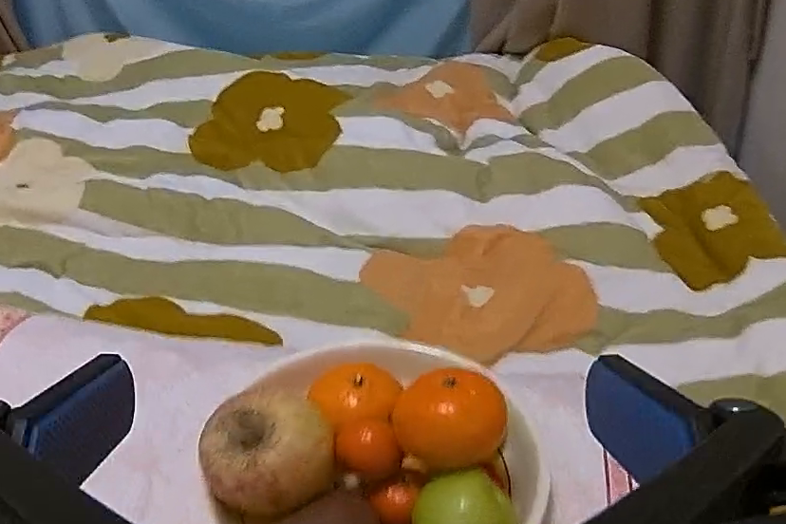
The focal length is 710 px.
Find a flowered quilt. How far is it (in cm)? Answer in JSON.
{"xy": [546, 212], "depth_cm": 90.9}
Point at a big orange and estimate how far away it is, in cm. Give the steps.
Location: (451, 413)
Edge pixels: (396, 431), (506, 406)
Apparent span = √((506 - 396)² + (431 - 406)²) = 113 px
Real span ≈ 5.8 cm
Depth = focal length × real span / apparent span = 710 × 5.8 / 113 = 36.4 cm
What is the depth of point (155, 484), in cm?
40.0
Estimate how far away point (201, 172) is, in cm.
105.0
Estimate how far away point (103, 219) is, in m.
0.958
